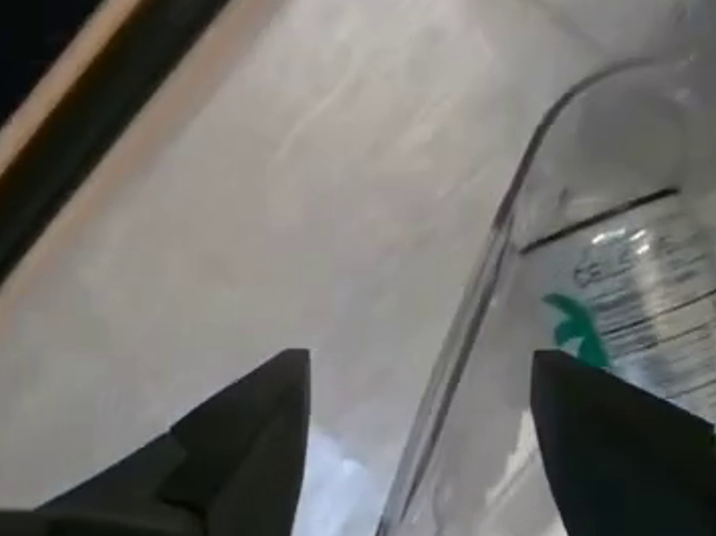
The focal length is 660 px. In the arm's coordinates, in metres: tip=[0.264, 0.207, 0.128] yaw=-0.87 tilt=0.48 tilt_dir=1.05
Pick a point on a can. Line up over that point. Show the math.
Can: at (650, 311)
Going straight down, the gripper lands at: (465, 354)
Gap right in the image ≈ 0.054 m
Gap up in the image ≈ 0.015 m
Image right, in the arm's axes = (cos(yaw), sin(yaw)) = (cos(-0.87), sin(-0.87)) = (0.645, -0.764)
Image up, in the arm's axes = (-sin(yaw), cos(yaw)) = (0.764, 0.645)
Move = gap right × image right + gap up × image up = 0.054 × (0.645, -0.764) + 0.015 × (0.764, 0.645) = (0.046, -0.032) m
New position = tip + move = (0.264, 0.207) + (0.046, -0.032) = (0.310, 0.175) m
Length of the move = √(0.046² + (-0.032)²) = 0.056 m
Already lined up (within 0.02 m)? 0.056 ≥ 0.02, so no
